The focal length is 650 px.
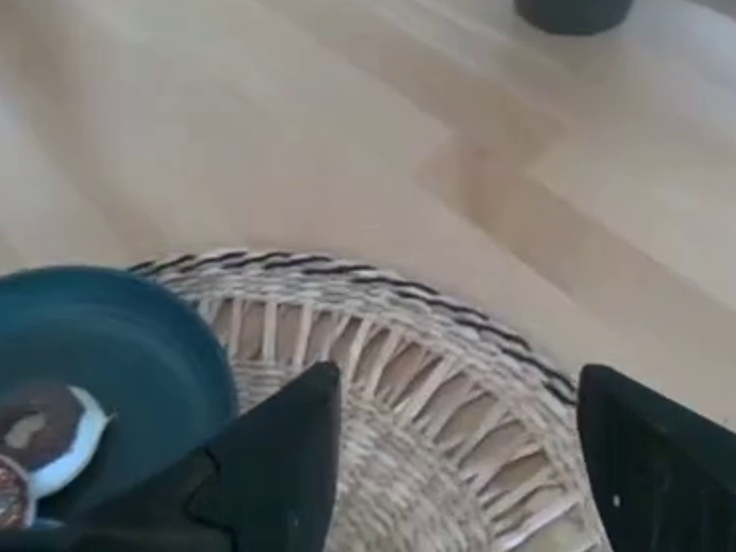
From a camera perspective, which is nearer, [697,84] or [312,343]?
[312,343]

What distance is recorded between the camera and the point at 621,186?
0.35m

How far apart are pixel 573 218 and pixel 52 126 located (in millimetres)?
336

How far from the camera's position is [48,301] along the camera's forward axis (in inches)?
12.30

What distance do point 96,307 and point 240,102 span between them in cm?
17.9

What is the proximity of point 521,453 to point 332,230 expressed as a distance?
15.7cm

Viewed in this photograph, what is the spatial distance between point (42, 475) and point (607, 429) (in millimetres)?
240

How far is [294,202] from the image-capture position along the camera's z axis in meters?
0.37

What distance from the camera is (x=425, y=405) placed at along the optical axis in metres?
0.28

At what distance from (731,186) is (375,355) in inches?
8.50

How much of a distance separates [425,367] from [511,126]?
6.75 inches

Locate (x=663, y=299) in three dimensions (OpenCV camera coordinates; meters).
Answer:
(0.143, 0.011, 0.303)

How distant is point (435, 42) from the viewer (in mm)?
440

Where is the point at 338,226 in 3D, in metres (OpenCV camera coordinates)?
(-0.016, -0.027, 0.354)

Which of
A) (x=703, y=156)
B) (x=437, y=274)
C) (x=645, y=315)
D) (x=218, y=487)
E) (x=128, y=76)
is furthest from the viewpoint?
(x=128, y=76)

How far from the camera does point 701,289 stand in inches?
11.92

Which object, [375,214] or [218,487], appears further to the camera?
[375,214]

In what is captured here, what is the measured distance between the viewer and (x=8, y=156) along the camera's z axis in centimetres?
42.2

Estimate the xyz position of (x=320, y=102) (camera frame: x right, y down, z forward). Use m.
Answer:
(-0.030, -0.111, 0.417)

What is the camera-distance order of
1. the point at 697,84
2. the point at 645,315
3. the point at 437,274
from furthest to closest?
the point at 697,84, the point at 437,274, the point at 645,315

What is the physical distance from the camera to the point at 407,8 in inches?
18.37

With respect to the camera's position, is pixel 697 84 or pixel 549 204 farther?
pixel 697 84

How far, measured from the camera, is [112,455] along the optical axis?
0.28 meters
